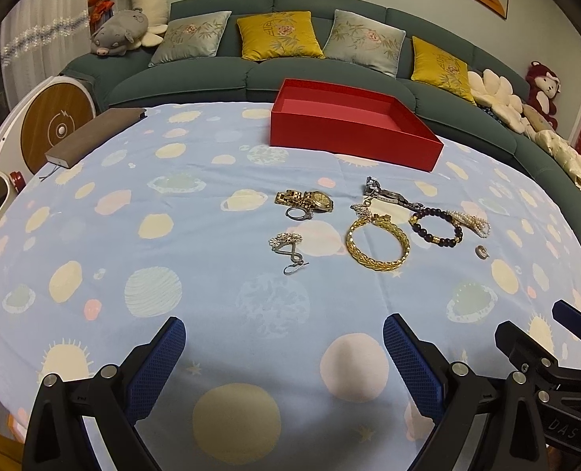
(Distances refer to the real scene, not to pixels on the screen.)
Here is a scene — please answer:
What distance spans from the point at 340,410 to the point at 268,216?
16.7cm

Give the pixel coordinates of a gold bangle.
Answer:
[377, 241]

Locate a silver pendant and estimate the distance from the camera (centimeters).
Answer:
(289, 249), 19.6 centimeters

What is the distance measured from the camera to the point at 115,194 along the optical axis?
0.758 feet

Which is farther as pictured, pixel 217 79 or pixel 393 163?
pixel 217 79

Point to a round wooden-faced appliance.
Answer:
(55, 124)

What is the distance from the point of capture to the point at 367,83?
0.84 meters

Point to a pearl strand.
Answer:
(472, 223)

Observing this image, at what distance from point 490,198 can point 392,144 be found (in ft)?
0.68

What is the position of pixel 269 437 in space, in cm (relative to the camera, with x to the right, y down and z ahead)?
(-1.1, 11.2, 10.2)

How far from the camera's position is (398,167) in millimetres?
309

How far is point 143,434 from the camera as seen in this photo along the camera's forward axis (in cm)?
8.9

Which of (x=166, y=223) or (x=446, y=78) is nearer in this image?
(x=166, y=223)

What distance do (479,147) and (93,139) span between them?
55.61 inches

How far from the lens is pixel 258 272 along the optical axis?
179 mm

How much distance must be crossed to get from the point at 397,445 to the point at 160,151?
40.5 cm

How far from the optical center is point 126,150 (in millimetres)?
304

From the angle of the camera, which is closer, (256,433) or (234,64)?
(256,433)

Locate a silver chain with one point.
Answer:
(389,194)

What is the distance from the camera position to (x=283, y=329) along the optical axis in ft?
0.49

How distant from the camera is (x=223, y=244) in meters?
0.19

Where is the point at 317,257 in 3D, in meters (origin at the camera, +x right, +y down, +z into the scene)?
(0.022, 0.017, 0.194)

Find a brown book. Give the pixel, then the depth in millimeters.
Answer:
(94, 138), 319 millimeters
